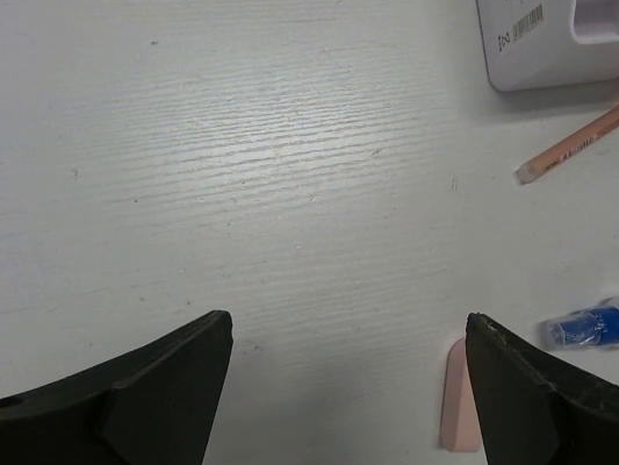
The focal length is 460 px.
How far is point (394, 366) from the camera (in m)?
0.26
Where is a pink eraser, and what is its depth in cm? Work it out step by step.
Pixel: (460, 427)
Opposite edges: (447, 361), (463, 451)
Apparent span = sqrt((463 - 447)^2 + (451 - 361)^2) = 91 px
Actual span: about 5.0 cm
Distance = focal length * actual span / apparent span = 460 * 5.0 / 91 = 25.3 cm
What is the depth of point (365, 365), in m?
0.26
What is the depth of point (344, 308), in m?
0.25
